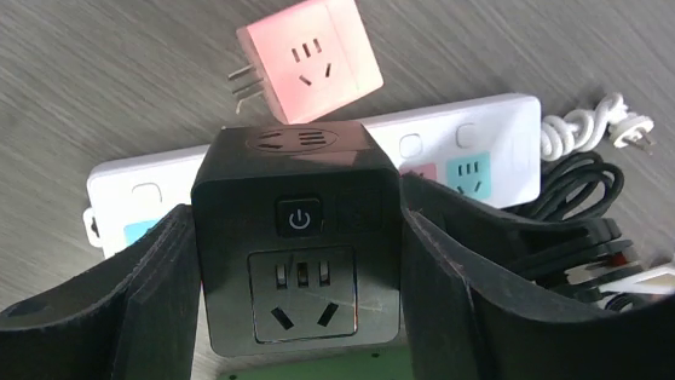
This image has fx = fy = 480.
### Sorting items by how far they are from the camera, closest first, does the white power strip come after the black plug adapter?
yes

### From the camera, which is not to the left of the other, the white power strip or the black plug adapter?
the white power strip

### Splitting the image with a vertical line between the black plug adapter and the white power strip, is the white power strip in the left or right part?
right

